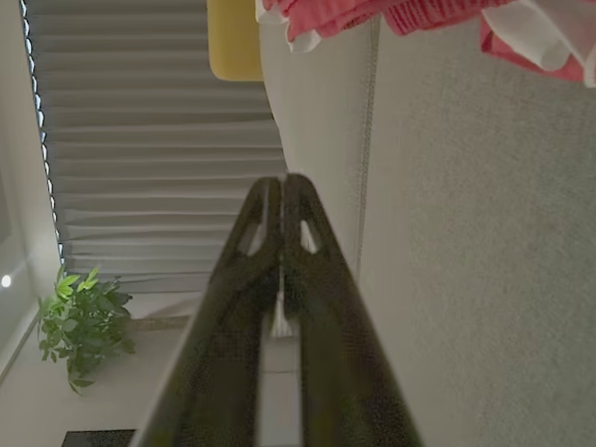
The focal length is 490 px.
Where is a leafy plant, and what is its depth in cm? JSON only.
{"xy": [82, 324], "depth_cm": 355.3}
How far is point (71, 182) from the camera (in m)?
4.16
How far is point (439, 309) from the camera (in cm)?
27.0
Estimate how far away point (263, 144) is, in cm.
414.0
